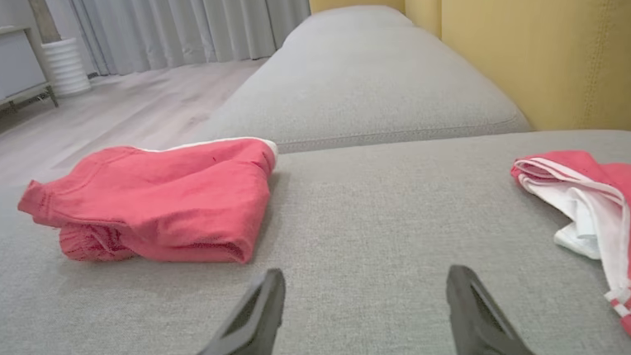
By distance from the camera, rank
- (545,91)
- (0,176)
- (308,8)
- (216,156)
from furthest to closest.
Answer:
1. (308,8)
2. (0,176)
3. (545,91)
4. (216,156)

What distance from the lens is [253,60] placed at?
372.1 centimetres

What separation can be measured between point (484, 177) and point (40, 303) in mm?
328

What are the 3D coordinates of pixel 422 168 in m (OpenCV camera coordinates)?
(0.096, -0.008, 0.362)

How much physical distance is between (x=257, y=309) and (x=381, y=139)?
542mm

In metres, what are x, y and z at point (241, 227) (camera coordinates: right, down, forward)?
(-0.045, 0.031, 0.254)

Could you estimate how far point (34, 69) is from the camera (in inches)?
112.32

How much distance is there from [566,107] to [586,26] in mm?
106

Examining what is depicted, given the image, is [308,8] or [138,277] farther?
[308,8]

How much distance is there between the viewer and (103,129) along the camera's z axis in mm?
2288

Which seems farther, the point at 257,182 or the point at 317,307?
the point at 257,182

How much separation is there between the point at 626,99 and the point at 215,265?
561 millimetres

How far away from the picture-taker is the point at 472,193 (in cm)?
30.6

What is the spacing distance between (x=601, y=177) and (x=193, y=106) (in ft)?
7.983

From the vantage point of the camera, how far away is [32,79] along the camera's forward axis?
9.321 feet

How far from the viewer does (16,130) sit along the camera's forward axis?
2.557m

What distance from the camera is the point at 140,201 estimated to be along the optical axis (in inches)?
10.91

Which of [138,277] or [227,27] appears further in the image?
[227,27]

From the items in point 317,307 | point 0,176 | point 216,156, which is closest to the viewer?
point 317,307

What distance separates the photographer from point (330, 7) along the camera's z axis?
9.268 ft

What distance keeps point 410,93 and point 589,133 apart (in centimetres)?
30.2

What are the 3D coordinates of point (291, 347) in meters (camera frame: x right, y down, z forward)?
(-0.012, 0.084, 0.195)

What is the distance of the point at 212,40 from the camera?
382.0 cm
